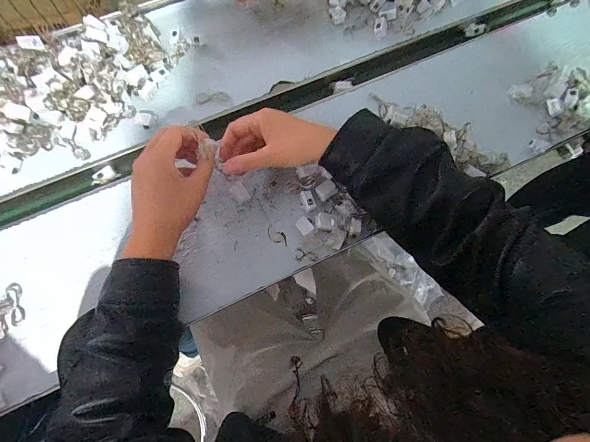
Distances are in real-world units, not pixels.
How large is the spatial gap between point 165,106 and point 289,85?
188 millimetres

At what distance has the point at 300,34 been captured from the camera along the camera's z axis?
0.487 m

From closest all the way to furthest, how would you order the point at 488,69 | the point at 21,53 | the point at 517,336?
the point at 517,336, the point at 21,53, the point at 488,69

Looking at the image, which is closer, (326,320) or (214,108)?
(214,108)

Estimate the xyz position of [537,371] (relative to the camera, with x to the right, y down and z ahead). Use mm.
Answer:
(231, 144, 290)

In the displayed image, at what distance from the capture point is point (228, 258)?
394mm

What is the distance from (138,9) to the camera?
475 mm

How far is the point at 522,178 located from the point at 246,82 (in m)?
1.512

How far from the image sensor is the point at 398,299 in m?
0.567

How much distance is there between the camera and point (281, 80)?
46.5 centimetres

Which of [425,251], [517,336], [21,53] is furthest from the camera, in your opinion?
[21,53]

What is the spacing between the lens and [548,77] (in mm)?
463

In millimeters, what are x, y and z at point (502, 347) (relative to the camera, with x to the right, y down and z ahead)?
(216, 132, 317)

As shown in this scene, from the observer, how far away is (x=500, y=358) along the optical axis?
1.053 ft

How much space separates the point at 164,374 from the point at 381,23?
0.561 metres

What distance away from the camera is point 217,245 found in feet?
1.306

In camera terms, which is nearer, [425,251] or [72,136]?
[425,251]

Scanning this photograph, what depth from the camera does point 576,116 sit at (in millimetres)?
452

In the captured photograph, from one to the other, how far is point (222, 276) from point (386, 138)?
26.1 centimetres

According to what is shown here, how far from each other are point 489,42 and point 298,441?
2.275 feet

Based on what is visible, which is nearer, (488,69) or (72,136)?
(72,136)

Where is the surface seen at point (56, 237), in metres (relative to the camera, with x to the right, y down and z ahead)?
(-0.308, 0.021, 0.394)

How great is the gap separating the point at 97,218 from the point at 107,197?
3.0cm
